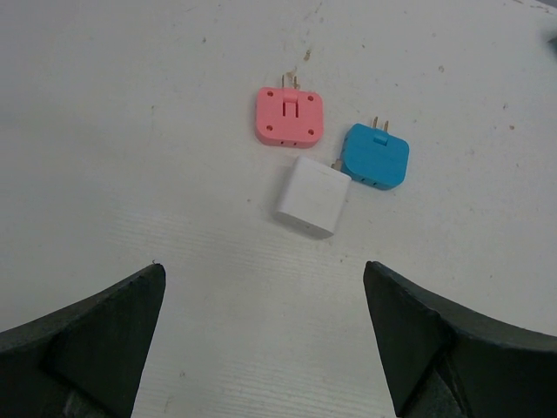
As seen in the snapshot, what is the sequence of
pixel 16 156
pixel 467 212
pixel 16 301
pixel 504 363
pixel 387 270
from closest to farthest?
pixel 504 363 < pixel 387 270 < pixel 16 301 < pixel 16 156 < pixel 467 212

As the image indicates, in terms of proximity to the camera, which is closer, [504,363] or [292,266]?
[504,363]

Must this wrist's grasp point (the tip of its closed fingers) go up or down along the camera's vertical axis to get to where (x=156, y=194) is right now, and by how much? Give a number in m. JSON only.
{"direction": "up", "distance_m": 0.039}

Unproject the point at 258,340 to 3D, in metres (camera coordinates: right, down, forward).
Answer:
(-0.021, 0.107, 0.284)

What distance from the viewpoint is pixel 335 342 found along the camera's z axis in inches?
11.66

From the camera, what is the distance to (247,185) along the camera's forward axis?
312 millimetres

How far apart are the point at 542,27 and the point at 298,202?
1.420ft

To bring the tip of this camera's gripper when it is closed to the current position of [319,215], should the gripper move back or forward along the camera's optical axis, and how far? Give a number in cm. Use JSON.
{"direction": "forward", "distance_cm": 14.0}

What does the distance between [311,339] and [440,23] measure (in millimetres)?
395

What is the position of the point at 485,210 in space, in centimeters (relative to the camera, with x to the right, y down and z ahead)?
(21.5, -0.2, 36.0)

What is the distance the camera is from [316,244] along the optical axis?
0.313 m

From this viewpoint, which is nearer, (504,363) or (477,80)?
(504,363)

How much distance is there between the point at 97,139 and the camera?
11.56 inches

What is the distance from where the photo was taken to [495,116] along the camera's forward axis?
393 mm

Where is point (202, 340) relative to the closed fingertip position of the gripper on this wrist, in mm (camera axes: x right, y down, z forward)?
(-58, 80, 126)

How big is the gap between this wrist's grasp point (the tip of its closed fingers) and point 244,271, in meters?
0.151

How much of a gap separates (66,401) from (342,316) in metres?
0.251

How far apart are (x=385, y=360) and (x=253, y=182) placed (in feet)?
0.717

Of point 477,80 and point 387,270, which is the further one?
point 477,80

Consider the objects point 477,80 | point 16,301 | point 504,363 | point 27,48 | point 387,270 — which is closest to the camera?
point 504,363

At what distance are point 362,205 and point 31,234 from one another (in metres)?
0.286

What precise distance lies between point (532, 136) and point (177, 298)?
1.413 feet

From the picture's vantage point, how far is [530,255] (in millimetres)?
359

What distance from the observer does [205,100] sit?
0.323m

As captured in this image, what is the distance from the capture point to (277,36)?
0.356 meters

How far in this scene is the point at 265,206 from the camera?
311 millimetres

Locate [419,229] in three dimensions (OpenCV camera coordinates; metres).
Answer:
(0.135, 0.018, 0.338)
